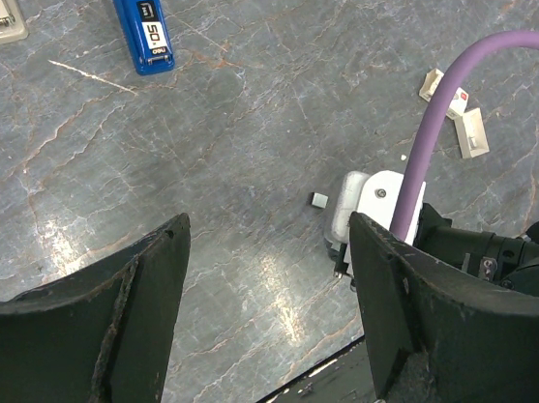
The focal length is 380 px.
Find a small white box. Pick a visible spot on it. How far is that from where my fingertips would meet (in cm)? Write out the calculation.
Where the fingertips would meet: at (268, 222), depth ≈ 14.9 cm
Small white box: at (468, 125), depth ≈ 43.1 cm
Forward = object depth - fingertip depth = 43.1 - 14.9 = 28.2 cm
Right of the fingertips ≈ 22.5 cm
Down from the fingertips ≈ -7.3 cm
Total distance = √(forward² + right² + down²) = √(28.2² + 22.5² + (-7.3)²) = 36.8 cm
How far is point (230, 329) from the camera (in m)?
0.333
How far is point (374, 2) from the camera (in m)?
0.407
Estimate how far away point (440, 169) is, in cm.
42.9
